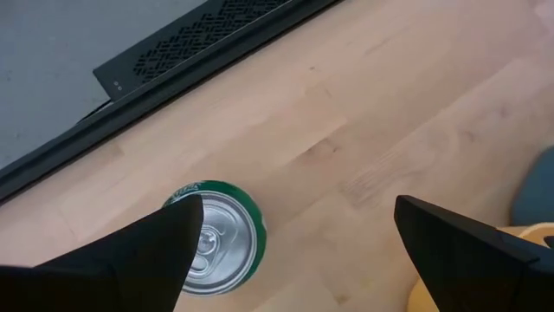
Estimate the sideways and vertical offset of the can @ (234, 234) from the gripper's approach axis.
3.5 cm left, 3.4 cm down

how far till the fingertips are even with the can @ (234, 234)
roughly 3.1 cm

